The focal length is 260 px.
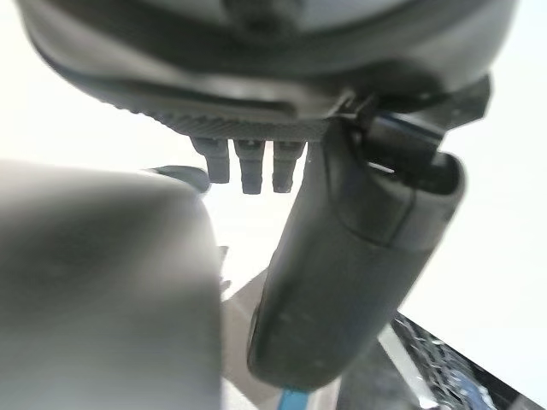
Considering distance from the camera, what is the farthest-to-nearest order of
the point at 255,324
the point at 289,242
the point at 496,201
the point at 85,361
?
the point at 496,201
the point at 255,324
the point at 289,242
the point at 85,361

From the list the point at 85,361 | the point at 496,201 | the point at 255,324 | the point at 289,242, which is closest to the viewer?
the point at 85,361

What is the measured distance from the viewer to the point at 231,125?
70mm

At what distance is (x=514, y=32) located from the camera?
0.433 feet

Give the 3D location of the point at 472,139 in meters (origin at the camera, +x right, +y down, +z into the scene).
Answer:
(0.123, -0.052, 0.171)

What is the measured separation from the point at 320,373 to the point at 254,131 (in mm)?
76

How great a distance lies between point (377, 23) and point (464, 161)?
179 mm

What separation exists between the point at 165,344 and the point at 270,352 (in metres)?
0.049

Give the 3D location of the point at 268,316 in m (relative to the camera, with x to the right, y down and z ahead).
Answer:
(-0.005, 0.029, 0.079)

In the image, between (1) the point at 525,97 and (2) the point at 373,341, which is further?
(1) the point at 525,97

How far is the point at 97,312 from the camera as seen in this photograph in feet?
0.130

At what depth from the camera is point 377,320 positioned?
65 millimetres

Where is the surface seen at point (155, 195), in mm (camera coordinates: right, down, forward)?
(-28, -5, 57)

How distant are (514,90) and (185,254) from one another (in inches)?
7.50

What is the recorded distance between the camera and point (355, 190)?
4.6 cm

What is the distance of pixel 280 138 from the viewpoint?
0.076 metres

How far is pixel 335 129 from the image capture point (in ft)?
0.165

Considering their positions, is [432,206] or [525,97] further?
[525,97]

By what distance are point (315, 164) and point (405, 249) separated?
24mm

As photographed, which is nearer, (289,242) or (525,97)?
(289,242)

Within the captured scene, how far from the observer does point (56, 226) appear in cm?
4.5

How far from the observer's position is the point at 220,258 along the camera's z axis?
0.061 m
